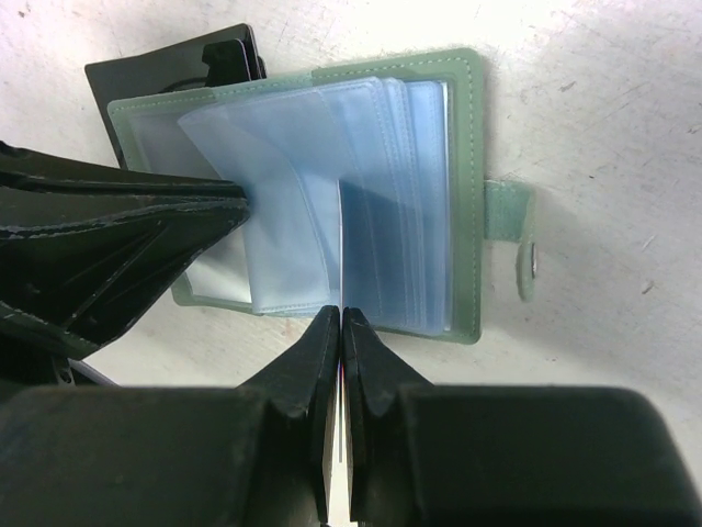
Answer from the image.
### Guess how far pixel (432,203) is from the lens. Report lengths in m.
Approx. 0.156 meters

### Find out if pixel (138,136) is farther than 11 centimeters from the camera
Yes

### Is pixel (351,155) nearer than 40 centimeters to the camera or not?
Yes

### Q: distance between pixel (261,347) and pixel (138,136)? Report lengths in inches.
Approx. 4.7 inches

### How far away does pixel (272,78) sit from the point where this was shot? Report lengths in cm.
Approx. 16.2 centimeters

